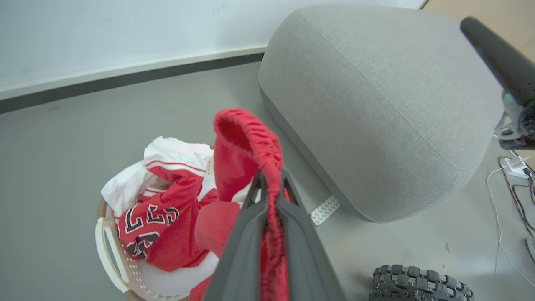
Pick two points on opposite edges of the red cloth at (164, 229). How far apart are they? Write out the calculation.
Real size ≈ 18.3 cm
Edges: (158, 267), (176, 164)
Apparent size = √((176 - 158)² + (267 - 164)²) = 105 px
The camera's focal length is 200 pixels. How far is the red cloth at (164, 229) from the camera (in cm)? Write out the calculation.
Depth = focal length · real size / apparent size = 200 · 18.3 / 105 = 34.9 cm
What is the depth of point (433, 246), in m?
0.665
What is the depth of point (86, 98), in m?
0.556
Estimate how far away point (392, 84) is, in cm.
40.2
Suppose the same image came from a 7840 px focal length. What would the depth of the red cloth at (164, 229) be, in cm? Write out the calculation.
Depth = focal length · real size / apparent size = 7840 · 18.3 / 105 = 1366.4 cm
